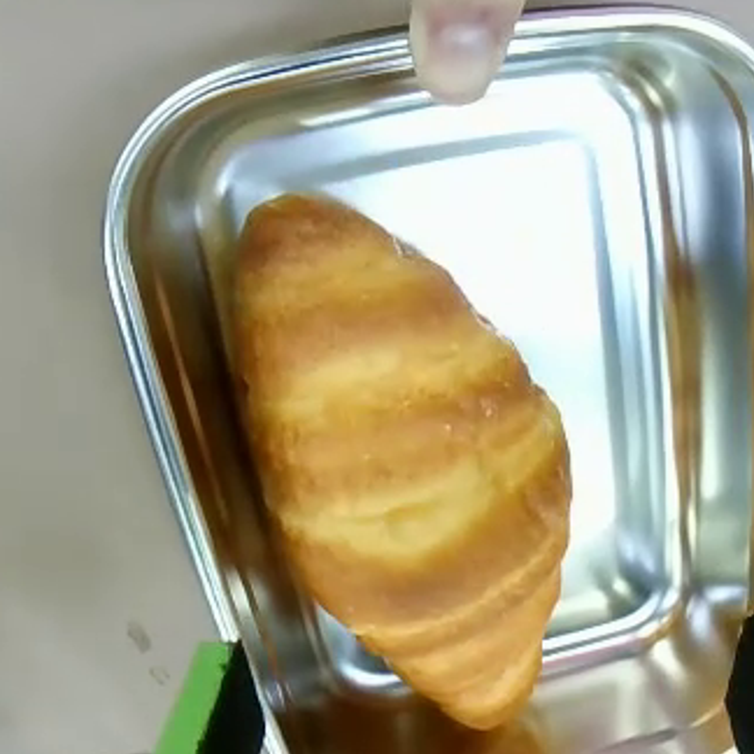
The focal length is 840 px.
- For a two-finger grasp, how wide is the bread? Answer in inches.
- 2.6 in
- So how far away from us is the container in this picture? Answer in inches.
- 6.6 in
